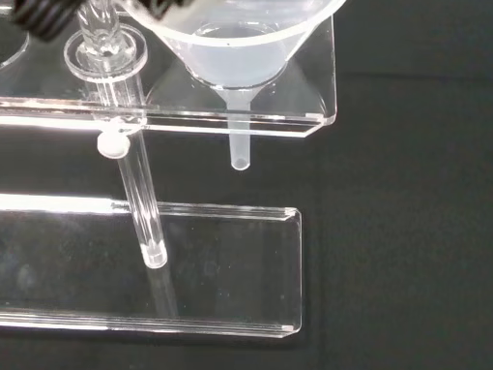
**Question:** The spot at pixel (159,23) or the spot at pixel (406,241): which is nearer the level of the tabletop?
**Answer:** the spot at pixel (406,241)

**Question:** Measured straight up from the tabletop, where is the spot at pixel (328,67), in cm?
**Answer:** 18.5 cm

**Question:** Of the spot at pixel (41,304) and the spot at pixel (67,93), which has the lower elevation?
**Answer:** the spot at pixel (41,304)

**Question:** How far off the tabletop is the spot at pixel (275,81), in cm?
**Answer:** 18.6 cm

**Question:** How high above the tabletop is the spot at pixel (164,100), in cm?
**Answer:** 18.3 cm

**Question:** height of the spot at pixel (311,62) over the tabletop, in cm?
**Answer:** 18.6 cm

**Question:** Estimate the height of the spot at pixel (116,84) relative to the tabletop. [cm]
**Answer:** 18.2 cm

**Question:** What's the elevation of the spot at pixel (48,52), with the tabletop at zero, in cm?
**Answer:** 18.3 cm

